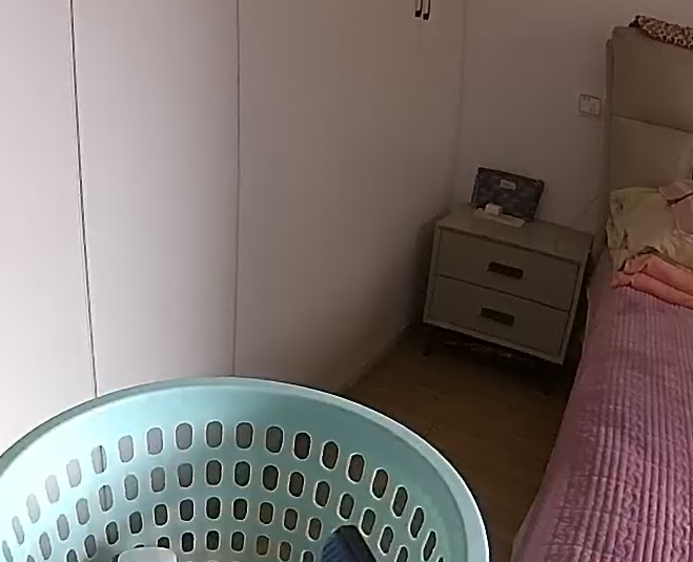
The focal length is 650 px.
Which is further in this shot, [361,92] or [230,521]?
[361,92]

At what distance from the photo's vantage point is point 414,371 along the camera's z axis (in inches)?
76.48

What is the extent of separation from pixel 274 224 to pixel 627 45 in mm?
1262

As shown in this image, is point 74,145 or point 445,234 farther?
point 445,234

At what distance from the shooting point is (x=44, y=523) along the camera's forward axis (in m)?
0.326

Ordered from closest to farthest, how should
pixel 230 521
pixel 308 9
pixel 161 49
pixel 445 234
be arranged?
pixel 230 521 → pixel 161 49 → pixel 308 9 → pixel 445 234

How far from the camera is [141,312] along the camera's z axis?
0.917 m

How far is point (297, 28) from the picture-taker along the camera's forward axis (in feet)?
3.791

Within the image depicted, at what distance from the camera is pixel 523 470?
1.536 m

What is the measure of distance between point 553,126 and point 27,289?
1831mm

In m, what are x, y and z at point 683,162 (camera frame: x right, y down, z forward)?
(1.005, -0.370, 1.692)

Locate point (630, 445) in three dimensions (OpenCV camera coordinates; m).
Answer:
(0.365, 0.182, 0.736)

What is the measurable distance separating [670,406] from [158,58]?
2.830ft

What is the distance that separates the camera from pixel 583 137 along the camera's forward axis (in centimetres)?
203.5

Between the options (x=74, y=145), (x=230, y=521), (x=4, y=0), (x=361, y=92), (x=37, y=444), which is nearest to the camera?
(x=37, y=444)

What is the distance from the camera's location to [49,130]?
0.684 meters

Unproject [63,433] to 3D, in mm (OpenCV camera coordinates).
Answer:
(-164, 88, 344)

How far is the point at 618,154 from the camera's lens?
5.928 ft

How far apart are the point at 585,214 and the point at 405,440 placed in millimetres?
1939

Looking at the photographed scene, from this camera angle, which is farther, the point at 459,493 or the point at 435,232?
the point at 435,232

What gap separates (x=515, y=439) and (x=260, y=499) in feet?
4.482

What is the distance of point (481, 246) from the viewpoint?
1.937m

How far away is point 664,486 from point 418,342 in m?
1.472
